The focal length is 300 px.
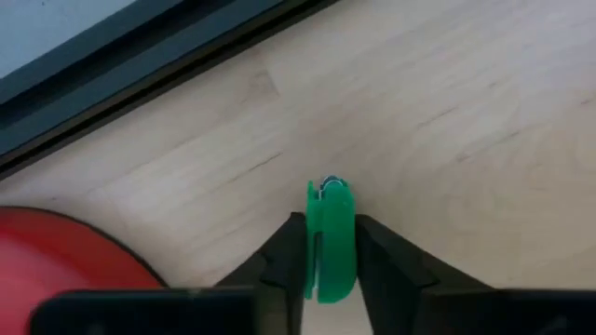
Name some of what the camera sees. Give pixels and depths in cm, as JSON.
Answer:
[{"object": "small green stapler remover", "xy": [328, 236], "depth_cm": 8.3}]

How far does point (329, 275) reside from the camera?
0.276 feet

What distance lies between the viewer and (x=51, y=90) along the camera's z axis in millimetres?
87

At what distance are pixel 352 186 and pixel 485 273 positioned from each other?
0.049m

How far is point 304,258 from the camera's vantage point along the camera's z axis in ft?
0.268

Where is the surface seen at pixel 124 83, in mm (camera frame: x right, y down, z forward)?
(-50, -25, 85)

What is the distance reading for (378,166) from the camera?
0.089 meters

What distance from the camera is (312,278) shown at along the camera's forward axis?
0.086 meters

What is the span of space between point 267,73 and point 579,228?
0.334ft

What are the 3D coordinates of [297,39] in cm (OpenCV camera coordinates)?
(-0.1, -3.7, 8.4)

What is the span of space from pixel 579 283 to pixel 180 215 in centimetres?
12.4

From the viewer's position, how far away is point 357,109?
0.086m

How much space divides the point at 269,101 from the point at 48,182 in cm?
7.6

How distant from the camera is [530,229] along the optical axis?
8.9cm

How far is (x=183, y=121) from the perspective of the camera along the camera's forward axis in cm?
9.0
